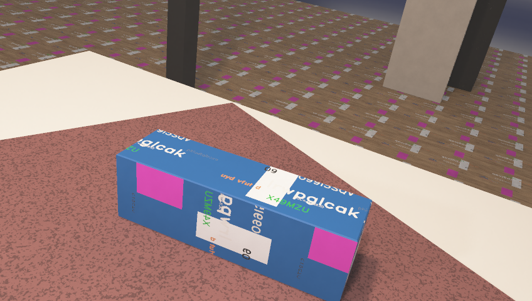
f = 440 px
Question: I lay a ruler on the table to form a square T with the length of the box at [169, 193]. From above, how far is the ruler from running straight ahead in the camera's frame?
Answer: 23 deg.

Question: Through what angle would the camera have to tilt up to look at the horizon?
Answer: 29 deg.

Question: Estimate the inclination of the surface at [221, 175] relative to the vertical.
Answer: 90 deg.

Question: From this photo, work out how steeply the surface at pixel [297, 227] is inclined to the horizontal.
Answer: 90 deg.

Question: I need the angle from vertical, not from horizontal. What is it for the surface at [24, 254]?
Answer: 90 deg.

